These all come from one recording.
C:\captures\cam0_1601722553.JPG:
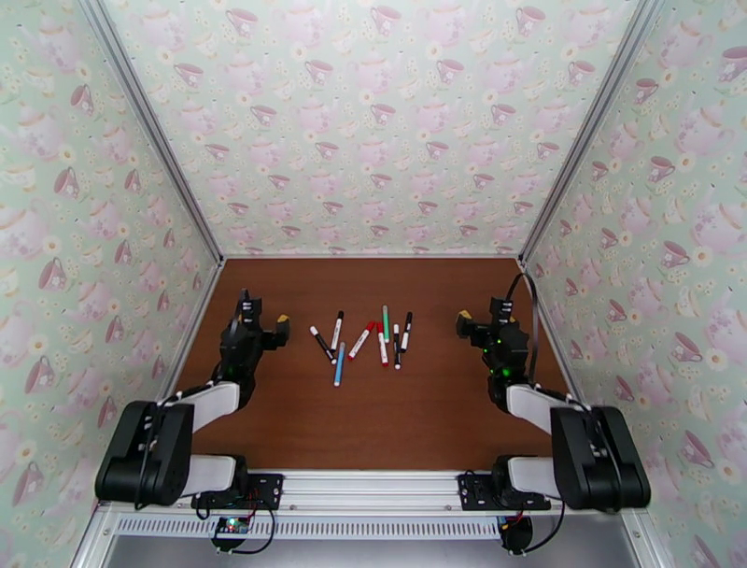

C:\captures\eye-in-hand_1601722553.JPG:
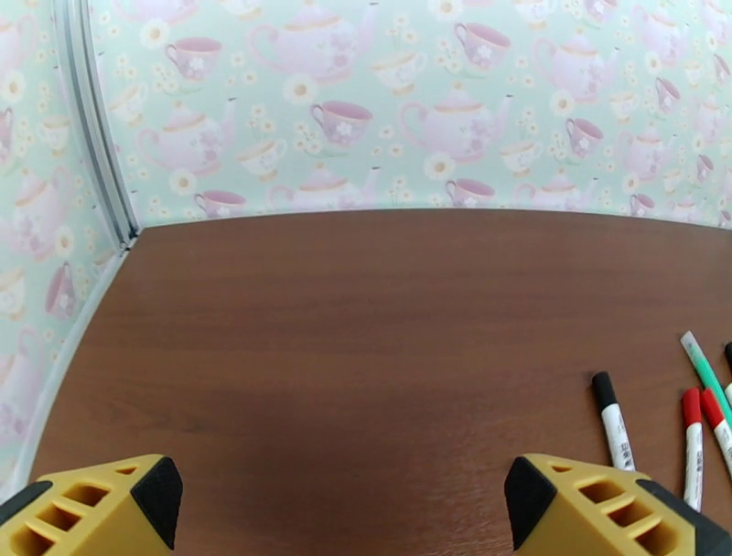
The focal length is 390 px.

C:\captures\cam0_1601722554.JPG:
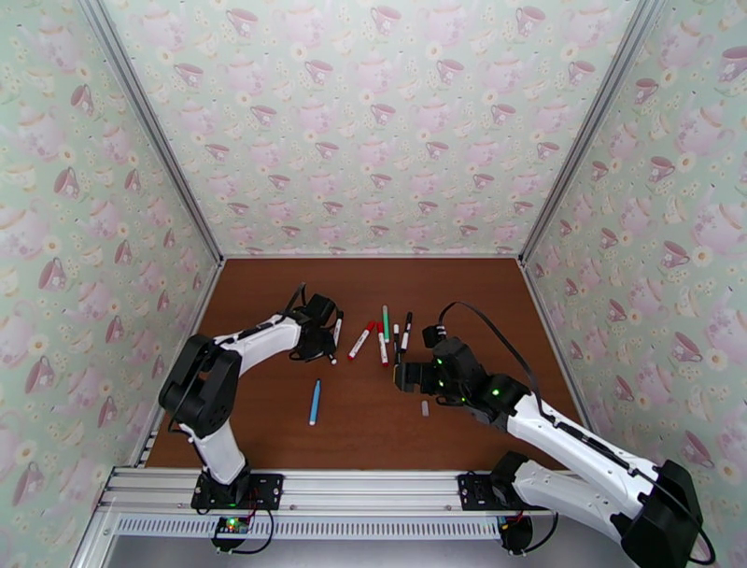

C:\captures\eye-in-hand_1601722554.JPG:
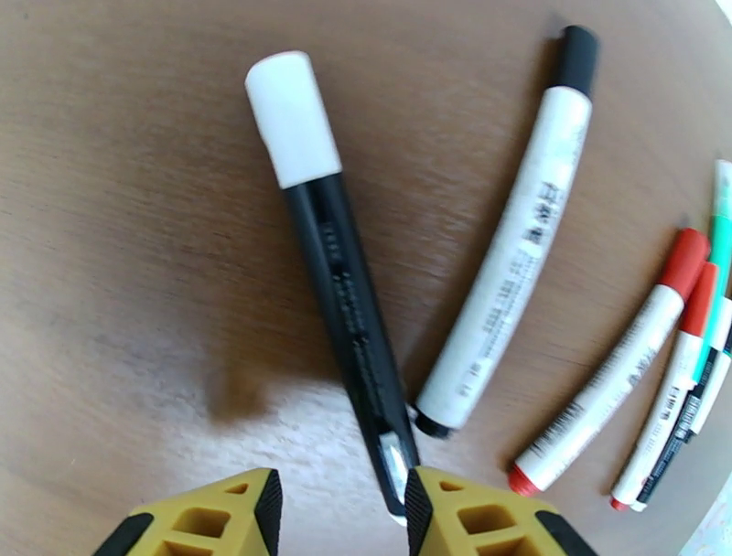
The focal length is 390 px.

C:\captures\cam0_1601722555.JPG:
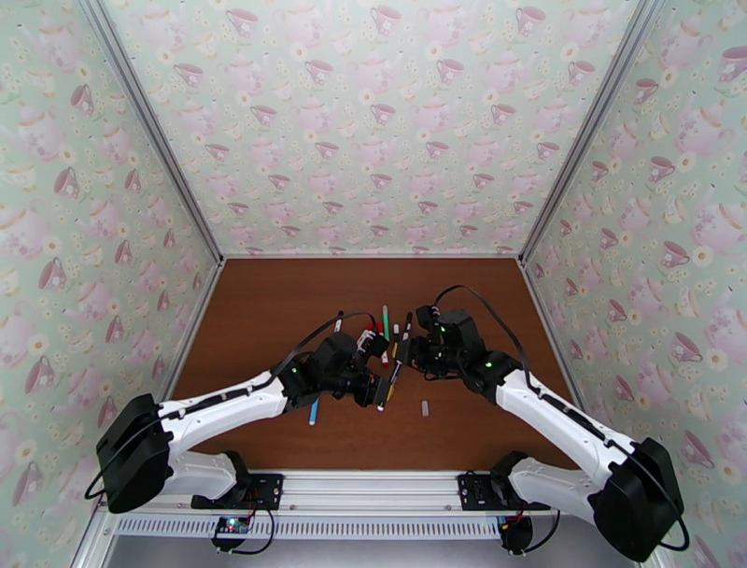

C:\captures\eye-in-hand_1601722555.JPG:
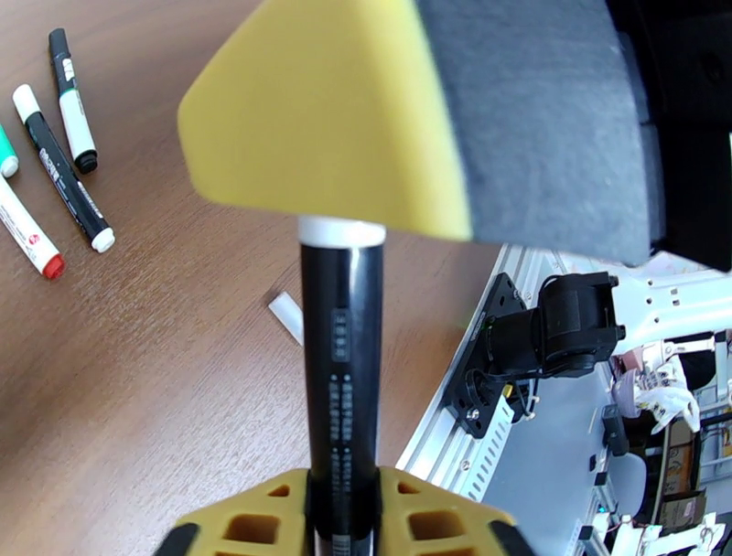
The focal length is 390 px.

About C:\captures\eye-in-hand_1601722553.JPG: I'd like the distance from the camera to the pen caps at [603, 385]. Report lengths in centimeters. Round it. 23 centimetres
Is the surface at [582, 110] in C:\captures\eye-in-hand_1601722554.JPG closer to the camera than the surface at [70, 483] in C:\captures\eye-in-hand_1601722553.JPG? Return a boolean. false
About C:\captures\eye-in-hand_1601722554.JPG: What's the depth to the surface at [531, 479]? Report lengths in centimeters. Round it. 12 centimetres
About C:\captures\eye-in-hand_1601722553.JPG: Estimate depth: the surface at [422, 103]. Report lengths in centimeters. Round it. 39 centimetres
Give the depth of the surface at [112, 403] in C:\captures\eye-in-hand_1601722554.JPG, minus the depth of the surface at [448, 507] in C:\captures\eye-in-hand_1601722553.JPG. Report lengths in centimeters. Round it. -9 centimetres
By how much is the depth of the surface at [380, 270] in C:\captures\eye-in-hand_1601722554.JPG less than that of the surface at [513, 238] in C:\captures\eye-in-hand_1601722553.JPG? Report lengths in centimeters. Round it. 29 centimetres
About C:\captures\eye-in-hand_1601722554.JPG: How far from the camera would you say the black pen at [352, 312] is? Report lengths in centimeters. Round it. 9 centimetres
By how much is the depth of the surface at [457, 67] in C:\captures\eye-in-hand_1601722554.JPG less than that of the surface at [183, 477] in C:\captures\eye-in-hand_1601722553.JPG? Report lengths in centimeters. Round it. 12 centimetres
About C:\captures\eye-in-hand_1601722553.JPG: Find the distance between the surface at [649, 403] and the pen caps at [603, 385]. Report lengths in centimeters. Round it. 6 centimetres
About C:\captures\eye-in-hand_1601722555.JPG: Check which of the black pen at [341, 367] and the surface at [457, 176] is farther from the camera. the black pen at [341, 367]
